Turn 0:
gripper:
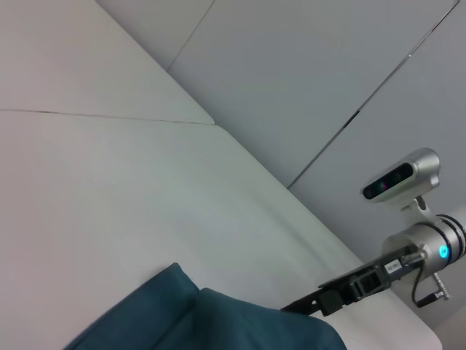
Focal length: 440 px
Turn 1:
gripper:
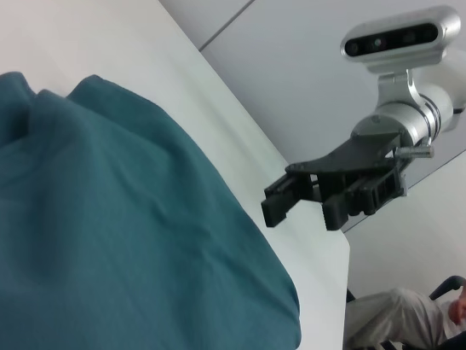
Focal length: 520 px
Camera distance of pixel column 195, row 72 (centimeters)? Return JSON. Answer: {"answer_cm": 72.0}
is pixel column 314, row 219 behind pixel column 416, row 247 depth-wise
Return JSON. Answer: {"answer": false}
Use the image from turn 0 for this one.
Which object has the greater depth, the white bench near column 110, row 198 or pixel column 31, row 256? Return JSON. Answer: {"answer": "white bench near column 110, row 198"}
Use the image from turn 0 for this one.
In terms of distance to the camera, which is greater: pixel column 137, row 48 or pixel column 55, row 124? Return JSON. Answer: {"answer": "pixel column 137, row 48"}
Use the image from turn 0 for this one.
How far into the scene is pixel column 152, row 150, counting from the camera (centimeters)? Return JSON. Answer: {"answer_cm": 62.4}
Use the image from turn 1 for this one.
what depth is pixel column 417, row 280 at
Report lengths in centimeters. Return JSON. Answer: {"answer_cm": 244.5}
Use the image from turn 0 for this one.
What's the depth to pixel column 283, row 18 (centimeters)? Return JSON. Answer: {"answer_cm": 89.0}
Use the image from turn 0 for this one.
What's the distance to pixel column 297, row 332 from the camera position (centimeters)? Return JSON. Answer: {"answer_cm": 40.0}
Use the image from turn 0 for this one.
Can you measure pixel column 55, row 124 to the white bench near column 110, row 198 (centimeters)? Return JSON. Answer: {"answer_cm": 12.0}
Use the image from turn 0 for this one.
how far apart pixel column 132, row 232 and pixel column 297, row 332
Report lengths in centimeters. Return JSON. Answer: {"answer_cm": 18.3}
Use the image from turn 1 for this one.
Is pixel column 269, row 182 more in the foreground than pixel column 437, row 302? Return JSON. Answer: {"answer": true}
